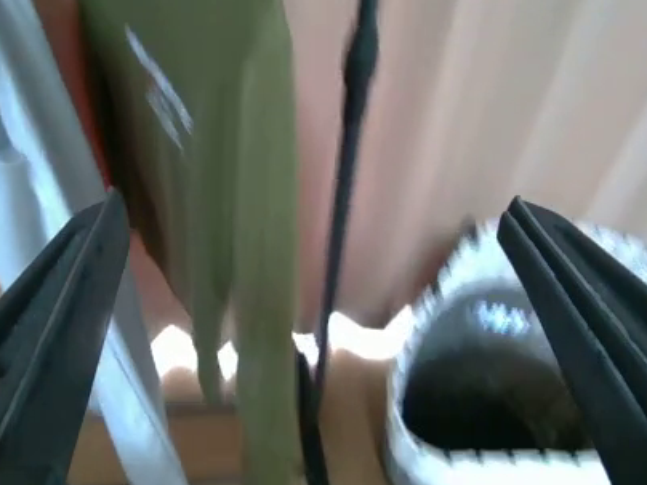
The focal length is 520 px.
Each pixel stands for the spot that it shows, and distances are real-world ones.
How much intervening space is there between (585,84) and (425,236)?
354mm

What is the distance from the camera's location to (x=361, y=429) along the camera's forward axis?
1016 millimetres

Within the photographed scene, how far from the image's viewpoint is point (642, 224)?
106.5 centimetres

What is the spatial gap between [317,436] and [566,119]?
0.698 m

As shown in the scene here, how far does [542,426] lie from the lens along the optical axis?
3.311ft

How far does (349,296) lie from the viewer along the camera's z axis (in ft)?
3.573

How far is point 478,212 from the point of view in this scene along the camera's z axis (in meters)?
0.969

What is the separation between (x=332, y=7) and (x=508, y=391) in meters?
0.779

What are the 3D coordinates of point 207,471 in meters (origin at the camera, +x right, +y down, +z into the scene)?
(-0.210, 0.414, 0.933)

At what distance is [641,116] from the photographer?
2.868ft

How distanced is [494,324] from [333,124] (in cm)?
48.9

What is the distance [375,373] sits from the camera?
3.597 ft

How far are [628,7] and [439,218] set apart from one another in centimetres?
41.3

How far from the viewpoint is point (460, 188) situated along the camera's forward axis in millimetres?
925

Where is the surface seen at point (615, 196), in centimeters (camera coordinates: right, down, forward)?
(53.1, -8.5, 99.7)

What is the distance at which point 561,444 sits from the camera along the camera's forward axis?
97.9cm

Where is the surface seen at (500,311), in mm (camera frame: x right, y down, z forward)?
(323, 126, 990)
